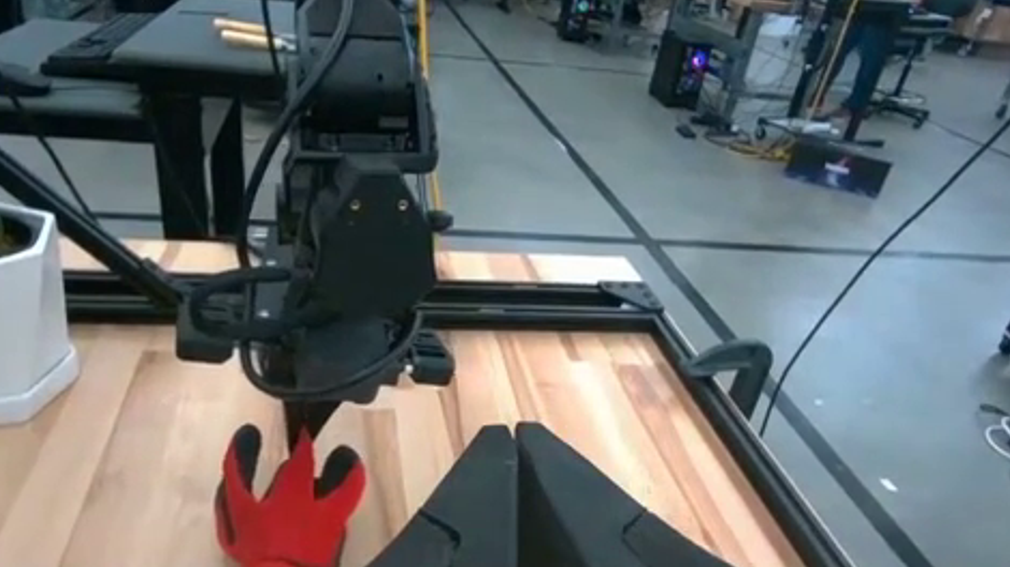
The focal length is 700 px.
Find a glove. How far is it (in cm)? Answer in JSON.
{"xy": [282, 531], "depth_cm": 42.3}
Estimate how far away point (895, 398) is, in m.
2.27
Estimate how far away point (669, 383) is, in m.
0.70
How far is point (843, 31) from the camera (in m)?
3.97
